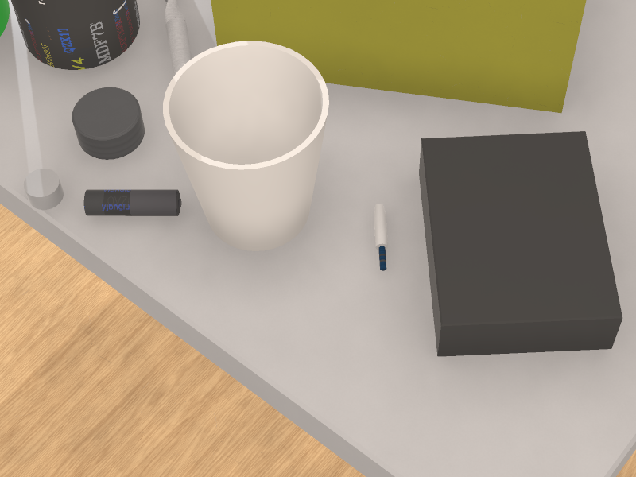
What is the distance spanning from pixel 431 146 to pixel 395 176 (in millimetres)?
38

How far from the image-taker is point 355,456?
60.4 cm

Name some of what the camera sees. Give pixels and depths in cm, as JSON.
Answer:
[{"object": "cylinder", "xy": [108, 123], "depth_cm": 68.1}, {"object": "plug", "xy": [381, 234], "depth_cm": 65.2}]

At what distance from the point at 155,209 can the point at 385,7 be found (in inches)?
6.45

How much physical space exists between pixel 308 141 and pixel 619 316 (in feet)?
0.56

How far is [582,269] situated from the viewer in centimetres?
60.6

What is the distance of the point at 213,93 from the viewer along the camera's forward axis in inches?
24.97

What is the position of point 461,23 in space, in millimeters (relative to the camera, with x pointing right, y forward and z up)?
(77, 658, 115)

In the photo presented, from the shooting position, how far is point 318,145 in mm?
599

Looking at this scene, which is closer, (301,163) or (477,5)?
(301,163)

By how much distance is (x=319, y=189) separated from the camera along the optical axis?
678 millimetres

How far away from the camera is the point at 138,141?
2.275ft

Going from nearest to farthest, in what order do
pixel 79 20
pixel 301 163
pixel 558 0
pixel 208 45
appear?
pixel 301 163 → pixel 558 0 → pixel 79 20 → pixel 208 45

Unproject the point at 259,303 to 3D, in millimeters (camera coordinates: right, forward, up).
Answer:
(-30, 638, -34)

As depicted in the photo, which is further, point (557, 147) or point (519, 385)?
point (557, 147)

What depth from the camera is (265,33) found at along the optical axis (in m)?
0.69

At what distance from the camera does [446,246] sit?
616 mm

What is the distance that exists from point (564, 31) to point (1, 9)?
0.33 meters
